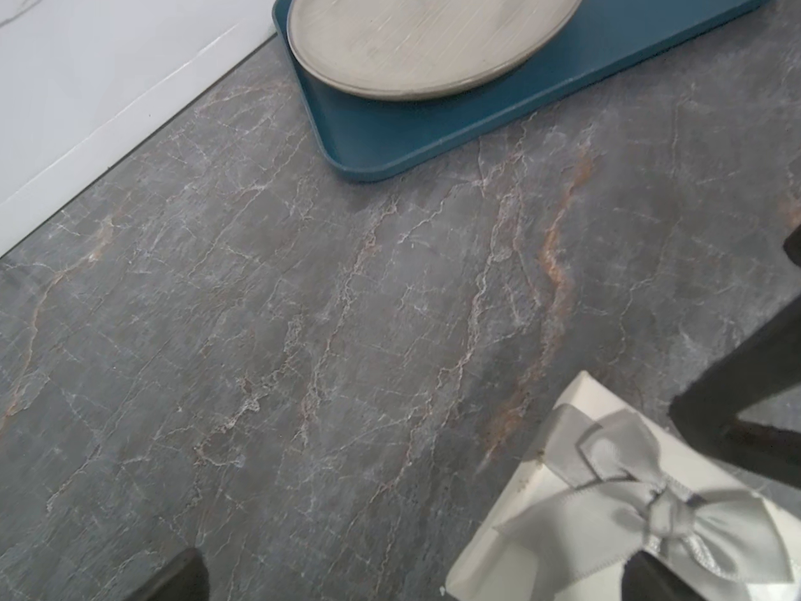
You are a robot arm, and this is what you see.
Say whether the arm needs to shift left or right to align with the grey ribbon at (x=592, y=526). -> Right
